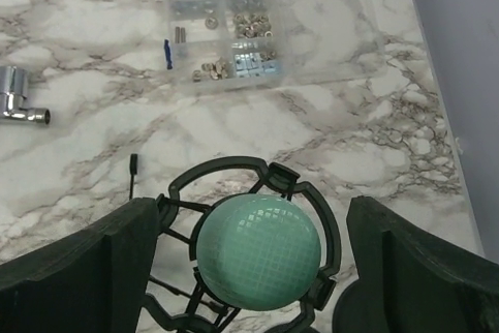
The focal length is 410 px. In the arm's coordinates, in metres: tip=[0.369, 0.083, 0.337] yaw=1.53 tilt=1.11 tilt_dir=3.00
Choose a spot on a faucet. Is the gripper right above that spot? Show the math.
Faucet: pixel (12, 78)
Where the gripper would land: (252, 206)
Offset right in the image ≈ -0.204 m
Offset up in the image ≈ 0.156 m
Image right, in the arm's axes = (cos(yaw), sin(yaw)) = (cos(1.53), sin(1.53)) = (0.041, 0.999)
Image up, in the arm's axes = (-sin(yaw), cos(yaw)) = (-0.999, 0.041)
Move = offset right × image right + offset up × image up = -0.204 × (0.041, 0.999) + 0.156 × (-0.999, 0.041) = (-0.164, -0.197) m
New position = tip + move = (0.369, 0.083) + (-0.164, -0.197) = (0.205, -0.114) m
Length of the move = √((-0.164)² + (-0.197)²) = 0.256 m
Lined up (within 0.02 m)? 0.256 ≥ 0.02, so no
